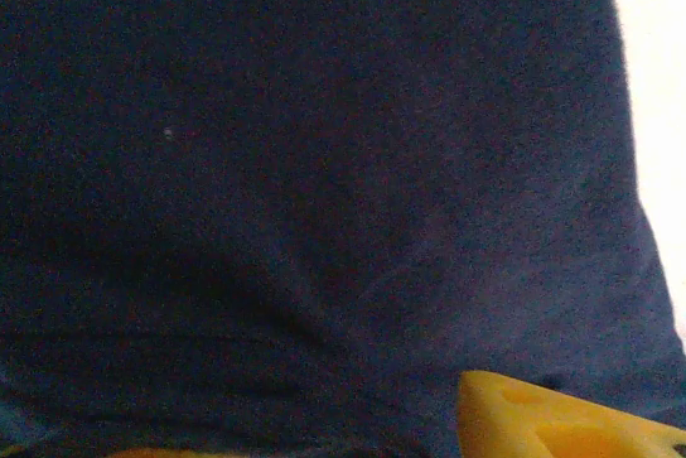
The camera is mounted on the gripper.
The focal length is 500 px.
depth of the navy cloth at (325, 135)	8 centimetres
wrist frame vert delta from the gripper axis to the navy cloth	Up: 5 centimetres
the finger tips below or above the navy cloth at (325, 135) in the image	Below
